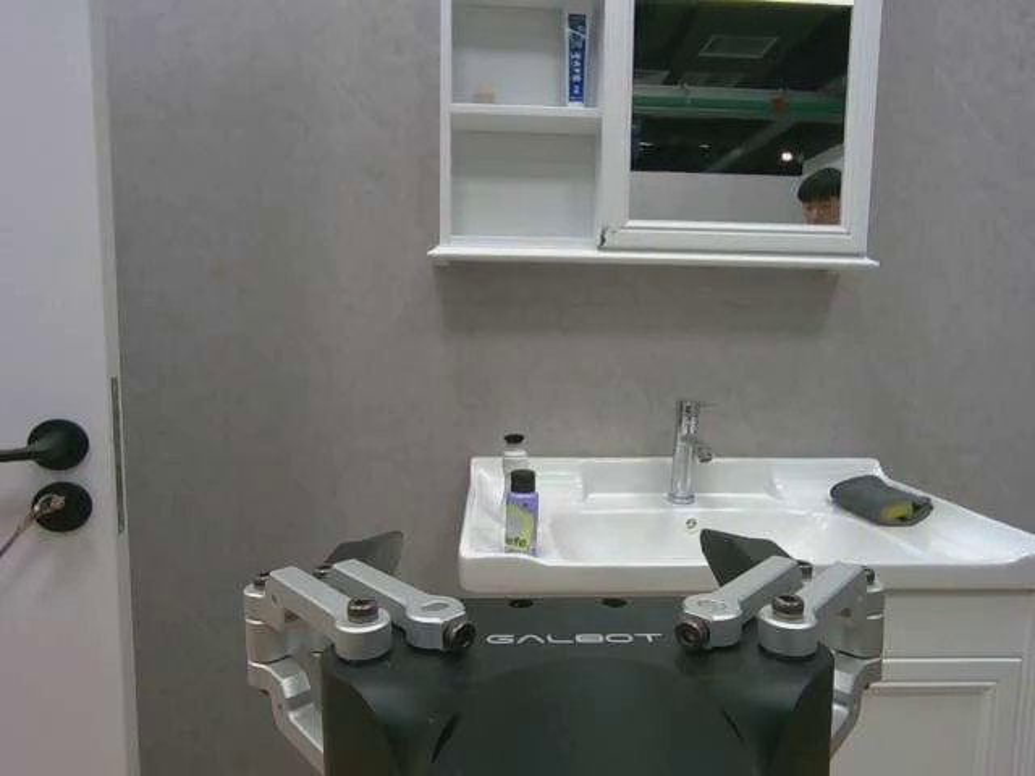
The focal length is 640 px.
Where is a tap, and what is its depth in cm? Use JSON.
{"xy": [691, 451], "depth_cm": 115.5}
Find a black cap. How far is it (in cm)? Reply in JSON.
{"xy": [523, 477], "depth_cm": 84.1}
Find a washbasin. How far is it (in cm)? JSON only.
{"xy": [612, 534], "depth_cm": 111.1}
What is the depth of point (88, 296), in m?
0.647
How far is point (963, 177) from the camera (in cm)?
121.6
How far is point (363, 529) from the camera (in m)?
1.228
